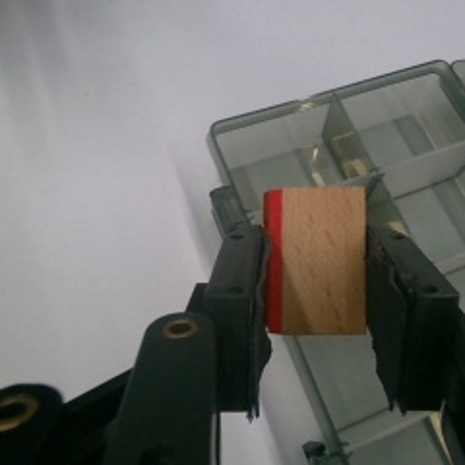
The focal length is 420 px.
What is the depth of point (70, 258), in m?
0.208
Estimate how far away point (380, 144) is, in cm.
24.3
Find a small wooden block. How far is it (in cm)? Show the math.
Location: (314, 216)
Opposite edges: (314, 188), (314, 334)
Span in the image = 334 - 188 = 146 px
Real span: about 3.0 cm
Distance from the camera = focal length * real span / span in the image = 420 * 3.0 / 146 = 8.6 cm
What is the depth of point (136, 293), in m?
0.204
